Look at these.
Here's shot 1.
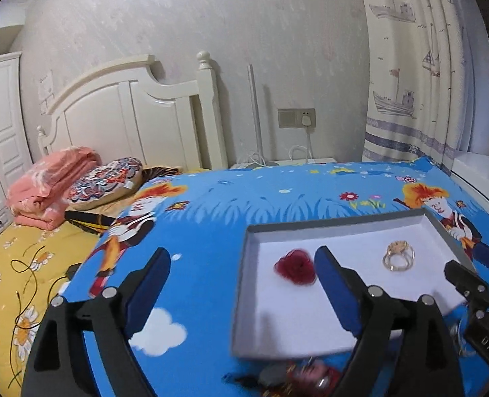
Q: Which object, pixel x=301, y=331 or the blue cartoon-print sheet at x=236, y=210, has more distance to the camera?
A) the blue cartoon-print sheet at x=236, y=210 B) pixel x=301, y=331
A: A
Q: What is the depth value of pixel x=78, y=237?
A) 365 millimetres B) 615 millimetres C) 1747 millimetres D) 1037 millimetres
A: B
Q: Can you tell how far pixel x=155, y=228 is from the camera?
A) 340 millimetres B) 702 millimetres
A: A
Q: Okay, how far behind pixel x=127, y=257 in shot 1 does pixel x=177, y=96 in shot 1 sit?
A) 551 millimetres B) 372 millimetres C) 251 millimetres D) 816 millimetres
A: A
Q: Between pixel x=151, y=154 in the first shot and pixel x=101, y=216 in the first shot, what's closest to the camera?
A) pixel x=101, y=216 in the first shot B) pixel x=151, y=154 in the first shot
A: A
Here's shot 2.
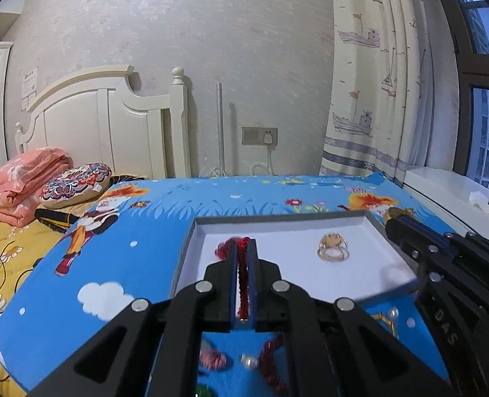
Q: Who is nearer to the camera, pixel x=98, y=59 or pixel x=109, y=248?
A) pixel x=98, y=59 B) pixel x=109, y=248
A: B
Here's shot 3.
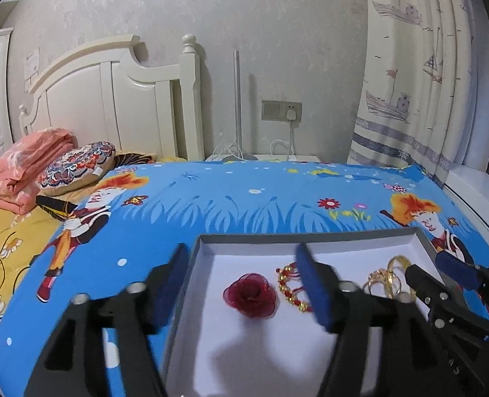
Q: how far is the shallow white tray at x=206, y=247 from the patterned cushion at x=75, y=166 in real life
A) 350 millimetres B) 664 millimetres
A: B
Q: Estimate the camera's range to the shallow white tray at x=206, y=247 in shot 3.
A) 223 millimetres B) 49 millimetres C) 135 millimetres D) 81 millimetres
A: A
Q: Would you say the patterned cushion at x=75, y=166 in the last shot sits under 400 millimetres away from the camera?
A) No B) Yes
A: A
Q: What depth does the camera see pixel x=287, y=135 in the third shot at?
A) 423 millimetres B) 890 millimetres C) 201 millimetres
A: B
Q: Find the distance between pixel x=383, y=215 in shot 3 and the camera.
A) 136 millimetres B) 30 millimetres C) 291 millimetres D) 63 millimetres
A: C
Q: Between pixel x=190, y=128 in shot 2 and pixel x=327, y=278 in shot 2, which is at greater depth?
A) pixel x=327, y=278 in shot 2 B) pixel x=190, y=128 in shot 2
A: B
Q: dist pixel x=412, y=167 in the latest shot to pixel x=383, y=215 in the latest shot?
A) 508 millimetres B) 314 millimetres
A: B
